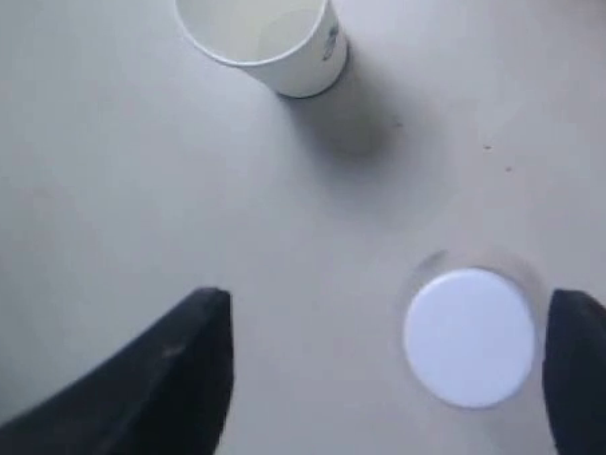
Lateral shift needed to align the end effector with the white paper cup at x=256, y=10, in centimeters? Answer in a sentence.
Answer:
The side-to-side move that centers the gripper on the white paper cup at x=256, y=10 is 7.4 centimeters left.
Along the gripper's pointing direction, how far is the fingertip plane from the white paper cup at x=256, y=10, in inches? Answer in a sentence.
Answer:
Looking down the gripper's axis, the fingertips are behind the white paper cup at x=256, y=10 by 10.8 inches.
